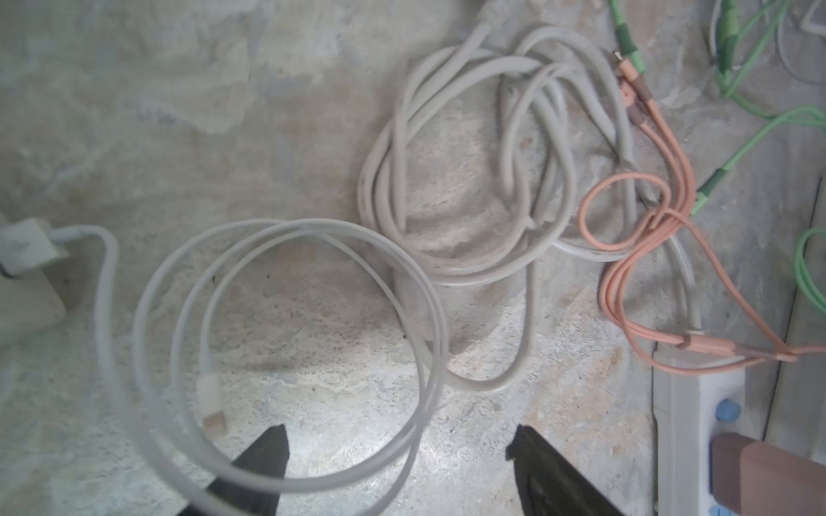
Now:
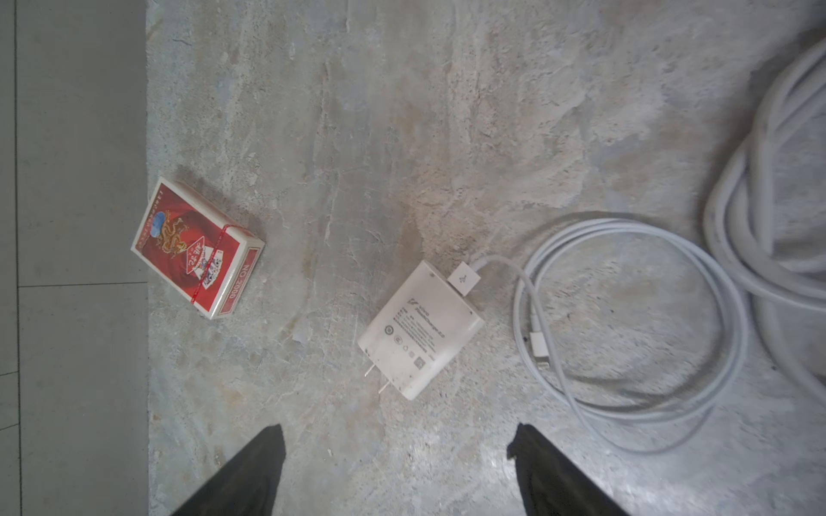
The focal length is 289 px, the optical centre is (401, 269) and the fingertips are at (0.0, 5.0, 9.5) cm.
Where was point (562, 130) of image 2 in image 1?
[224, 35]
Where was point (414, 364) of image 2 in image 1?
out of view
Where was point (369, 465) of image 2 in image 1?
out of view
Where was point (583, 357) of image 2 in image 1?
[228, 333]
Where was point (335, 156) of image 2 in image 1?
out of view
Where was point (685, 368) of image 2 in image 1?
[336, 341]
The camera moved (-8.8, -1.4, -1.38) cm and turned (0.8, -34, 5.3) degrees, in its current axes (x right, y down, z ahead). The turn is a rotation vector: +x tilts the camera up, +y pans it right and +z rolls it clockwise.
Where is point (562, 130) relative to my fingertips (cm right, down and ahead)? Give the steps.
Match in image 1: (224, 35)
Lens distortion: small
With the camera's turn undone = (224, 35) rotated by (-0.8, 34, -5.3) degrees = (398, 85)
Shift in x = 398 − 562 = -164 px
Pixels from centre = 398 − 401 = -3 px
Depth = (focal length × move right − pixels from centre × move ahead) ÷ shift = (289 × (-8.8) − (-3) × (-1.38)) ÷ (-164) = (-2543.2 − 4.14) ÷ (-164) = -2547.34 ÷ (-164) = 15.5 cm
Right of the camera ≈ 8.7 cm
Down from the camera ≈ -7.0 cm
From the fingertips = (right, down, depth) − fingertips = (8.7, -7.0, 15.5) − (0.0, 5.0, 9.5) = (8.7, -12.0, 6.0) cm
Is that point where the fingertips would close? no
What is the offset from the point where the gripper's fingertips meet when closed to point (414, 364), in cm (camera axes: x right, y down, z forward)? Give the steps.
Match in image 1: out of view, so can't triangulate
Depth by eye ≈ 15.5 cm
Right of the camera ≈ 0.7 cm
Down from the camera ≈ 4.7 cm
From the fingertips = (right, down, depth) − fingertips = (0.7, 4.7, 15.5) − (0.0, 5.0, 9.5) = (0.7, -0.3, 6.0) cm
Is that point where the fingertips would close? no
